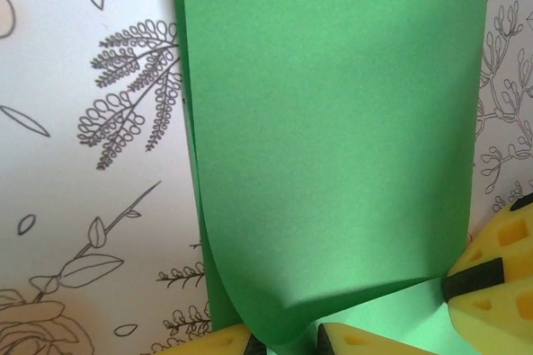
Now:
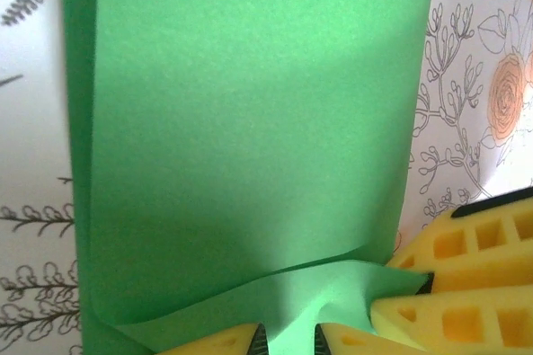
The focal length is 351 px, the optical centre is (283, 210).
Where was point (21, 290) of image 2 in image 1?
[176, 327]
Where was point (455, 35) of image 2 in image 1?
[501, 36]
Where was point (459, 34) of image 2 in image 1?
[506, 33]
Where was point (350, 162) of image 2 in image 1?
[410, 183]
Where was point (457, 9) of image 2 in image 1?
[500, 11]
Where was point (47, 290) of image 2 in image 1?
[192, 325]
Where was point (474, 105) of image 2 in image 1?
out of view
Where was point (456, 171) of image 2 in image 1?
[523, 163]
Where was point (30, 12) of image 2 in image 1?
[160, 137]
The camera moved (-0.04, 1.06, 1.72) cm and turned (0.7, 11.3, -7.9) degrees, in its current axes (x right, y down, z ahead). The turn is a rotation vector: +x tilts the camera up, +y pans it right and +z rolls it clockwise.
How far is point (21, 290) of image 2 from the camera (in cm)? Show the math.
Same point in image 1: (176, 327)
Lens distortion: small
Corrected for the turn = (176, 327) rotated by (-0.7, -11.3, 7.9) degrees = (76, 320)
Shift in x = 76 - 21 = 55 px
Pixels from centre = 76 - 283 = -207 px
Depth = (focal length × move right - pixels from centre × move ahead) / shift = (351 × (-0.04) - (-207) × 1.72) / 55 = (-14.04 - (-356.04)) / 55 = 342 / 55 = 6.2 cm
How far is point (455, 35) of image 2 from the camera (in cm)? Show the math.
Same point in image 1: (501, 36)
Lens distortion: small
Corrected for the turn = (501, 36) rotated by (-0.7, -11.3, 7.9) degrees = (432, 82)
Shift in y = 82 - 35 = 47 px
Pixels from centre = 82 - 210 = -128 px
Depth = (focal length × move down - pixels from centre × move ahead) / shift = (351 × 1.06 - (-128) × 1.72) / 47 = (372.06 - (-220.16)) / 47 = 592.22 / 47 = 12.6 cm
